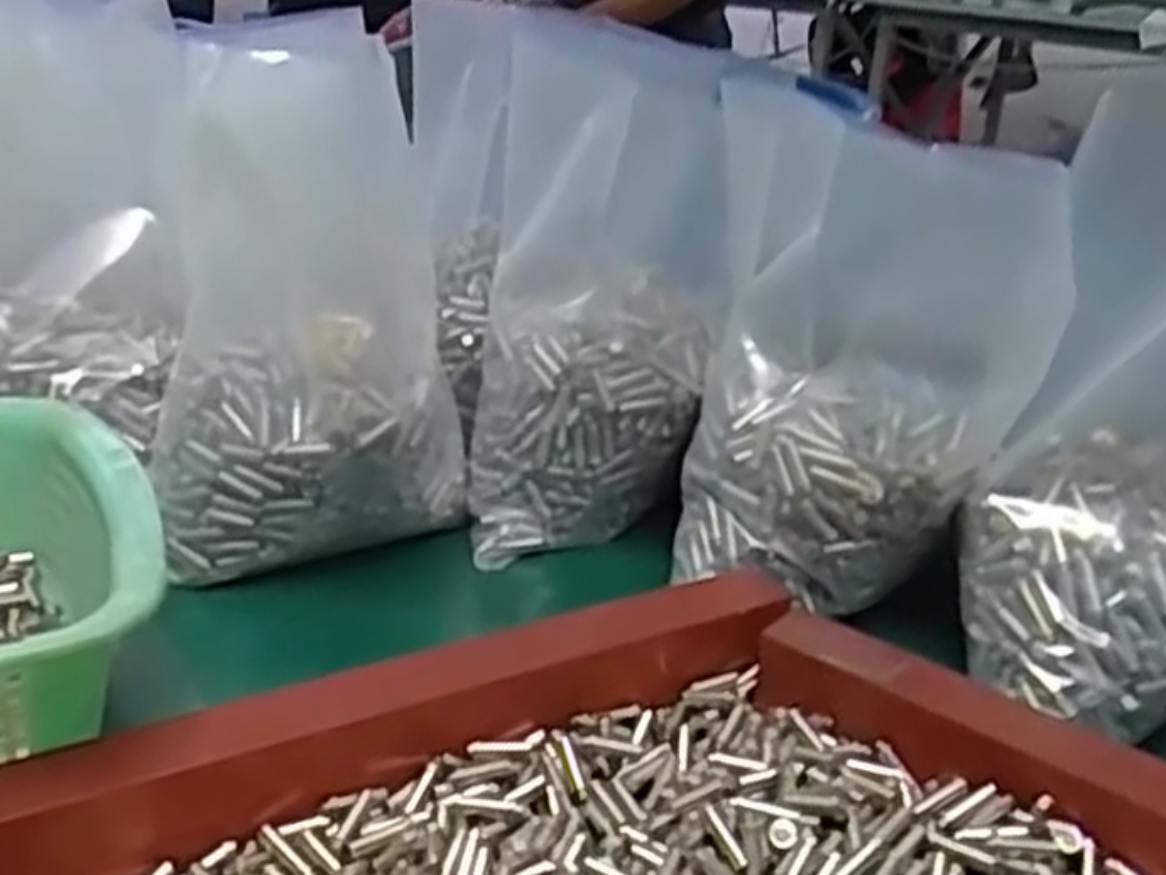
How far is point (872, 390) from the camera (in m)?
0.434
